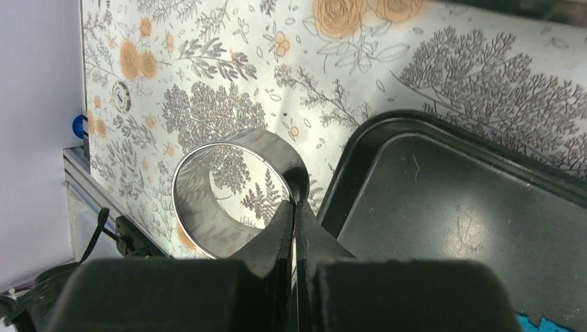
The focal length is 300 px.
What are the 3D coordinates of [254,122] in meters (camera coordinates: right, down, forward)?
(-0.037, -0.041, 0.263)

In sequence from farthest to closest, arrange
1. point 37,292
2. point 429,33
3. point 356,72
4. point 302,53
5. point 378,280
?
point 37,292 > point 302,53 > point 356,72 > point 429,33 > point 378,280

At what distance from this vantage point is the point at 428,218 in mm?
194

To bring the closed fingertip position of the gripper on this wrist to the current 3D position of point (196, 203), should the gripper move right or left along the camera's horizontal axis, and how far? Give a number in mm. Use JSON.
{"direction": "left", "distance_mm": 56}

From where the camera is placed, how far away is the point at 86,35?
0.406 meters

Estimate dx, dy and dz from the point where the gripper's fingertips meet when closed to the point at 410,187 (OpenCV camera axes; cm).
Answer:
(7.6, -0.7, 4.7)

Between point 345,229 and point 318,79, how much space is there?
0.116 metres

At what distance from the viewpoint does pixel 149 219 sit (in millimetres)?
419

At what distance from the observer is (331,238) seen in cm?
9.3

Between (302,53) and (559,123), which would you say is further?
(302,53)

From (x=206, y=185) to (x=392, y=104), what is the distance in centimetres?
12.6

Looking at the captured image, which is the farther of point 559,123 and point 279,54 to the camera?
point 279,54

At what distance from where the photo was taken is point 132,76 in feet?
1.181

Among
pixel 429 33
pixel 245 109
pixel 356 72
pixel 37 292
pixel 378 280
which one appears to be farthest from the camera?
pixel 37 292

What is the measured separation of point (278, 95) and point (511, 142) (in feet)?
0.525

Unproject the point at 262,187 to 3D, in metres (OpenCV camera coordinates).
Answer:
(-0.032, 0.017, 0.276)

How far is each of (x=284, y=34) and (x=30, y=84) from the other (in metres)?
0.484

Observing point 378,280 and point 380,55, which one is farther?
point 380,55

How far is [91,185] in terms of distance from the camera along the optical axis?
1.682 feet

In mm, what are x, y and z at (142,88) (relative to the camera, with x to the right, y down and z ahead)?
(-182, -96, 353)

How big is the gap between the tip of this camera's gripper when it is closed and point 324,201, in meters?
0.063

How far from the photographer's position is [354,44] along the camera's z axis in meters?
0.197

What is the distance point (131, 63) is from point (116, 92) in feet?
0.180

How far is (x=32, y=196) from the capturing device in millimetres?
551

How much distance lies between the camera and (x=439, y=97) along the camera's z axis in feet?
0.573

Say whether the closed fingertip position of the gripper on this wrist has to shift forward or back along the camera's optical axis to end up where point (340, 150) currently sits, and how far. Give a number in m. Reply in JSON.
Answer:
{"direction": "forward", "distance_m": 0.071}

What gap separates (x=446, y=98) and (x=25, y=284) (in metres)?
0.838
